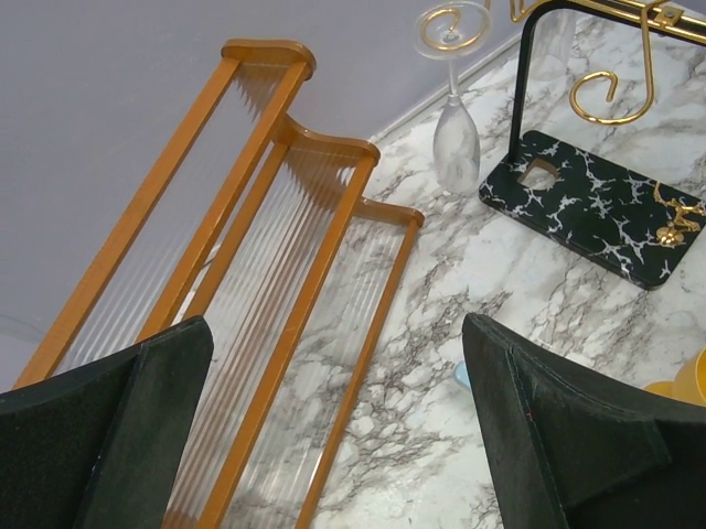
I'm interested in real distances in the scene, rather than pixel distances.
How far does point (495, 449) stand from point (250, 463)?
0.516 meters

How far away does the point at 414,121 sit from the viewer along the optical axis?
2.436 feet

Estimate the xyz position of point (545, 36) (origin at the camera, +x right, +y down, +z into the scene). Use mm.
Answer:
(280, -346, 635)

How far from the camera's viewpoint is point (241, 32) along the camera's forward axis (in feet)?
1.686

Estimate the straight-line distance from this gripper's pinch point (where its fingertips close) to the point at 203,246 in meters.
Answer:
0.237

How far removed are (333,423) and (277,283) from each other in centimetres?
22.9

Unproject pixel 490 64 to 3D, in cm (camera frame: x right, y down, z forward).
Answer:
(23.5, -36.3, 75.7)

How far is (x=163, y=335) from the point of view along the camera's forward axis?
0.119 m

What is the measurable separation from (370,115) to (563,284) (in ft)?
1.334

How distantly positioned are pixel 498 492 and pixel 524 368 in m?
0.043

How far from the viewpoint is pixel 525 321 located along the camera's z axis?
55.1 cm

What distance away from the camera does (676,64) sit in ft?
2.164

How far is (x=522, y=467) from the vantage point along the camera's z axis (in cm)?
9.9

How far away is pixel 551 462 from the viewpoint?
8.6 cm

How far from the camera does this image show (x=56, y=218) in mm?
544

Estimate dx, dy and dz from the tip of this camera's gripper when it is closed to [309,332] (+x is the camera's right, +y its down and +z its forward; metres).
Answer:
(-0.061, 0.070, 0.470)

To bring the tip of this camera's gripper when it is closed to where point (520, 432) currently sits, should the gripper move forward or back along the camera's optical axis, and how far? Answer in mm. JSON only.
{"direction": "back", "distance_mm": 49}

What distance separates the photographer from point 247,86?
1.566 feet

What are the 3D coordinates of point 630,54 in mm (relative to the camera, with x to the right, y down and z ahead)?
(441, -348, 689)

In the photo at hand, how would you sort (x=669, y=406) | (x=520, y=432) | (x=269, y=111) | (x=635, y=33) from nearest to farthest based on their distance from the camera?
(x=669, y=406) < (x=520, y=432) < (x=269, y=111) < (x=635, y=33)

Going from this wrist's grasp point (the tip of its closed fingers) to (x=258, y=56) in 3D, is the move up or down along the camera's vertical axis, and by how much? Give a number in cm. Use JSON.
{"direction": "up", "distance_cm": 23.7}

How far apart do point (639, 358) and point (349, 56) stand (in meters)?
0.548

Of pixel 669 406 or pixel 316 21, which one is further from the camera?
pixel 316 21

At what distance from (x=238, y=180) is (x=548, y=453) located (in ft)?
1.121

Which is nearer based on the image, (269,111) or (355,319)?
(269,111)

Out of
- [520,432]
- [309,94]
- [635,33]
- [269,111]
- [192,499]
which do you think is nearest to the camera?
[520,432]

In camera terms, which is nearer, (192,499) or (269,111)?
(269,111)
